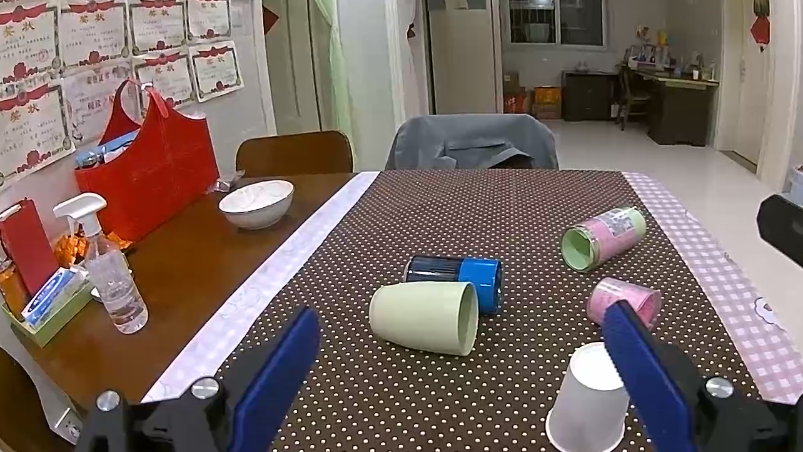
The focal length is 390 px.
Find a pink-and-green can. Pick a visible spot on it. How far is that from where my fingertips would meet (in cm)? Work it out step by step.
Where the fingertips would meet: pixel (458, 304), depth ≈ 13.1 cm
Pink-and-green can: pixel (603, 228), depth ≈ 51.1 cm
Forward = object depth - fingertip depth = 51.1 - 13.1 = 38.0 cm
Right of the fingertips ≈ 20.1 cm
Down from the fingertips ≈ 0.0 cm
Total distance = √(forward² + right² + down²) = √(38.0² + 20.1² + 0.0²) = 43.0 cm
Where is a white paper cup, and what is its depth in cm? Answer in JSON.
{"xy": [588, 400], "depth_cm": 24.7}
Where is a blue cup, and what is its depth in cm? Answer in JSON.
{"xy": [458, 273], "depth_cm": 43.8}
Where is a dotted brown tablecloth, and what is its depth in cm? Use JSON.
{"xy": [407, 441], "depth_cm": 29.0}
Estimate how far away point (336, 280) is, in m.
0.535
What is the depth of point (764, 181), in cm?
265.1
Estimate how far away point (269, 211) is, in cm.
68.4
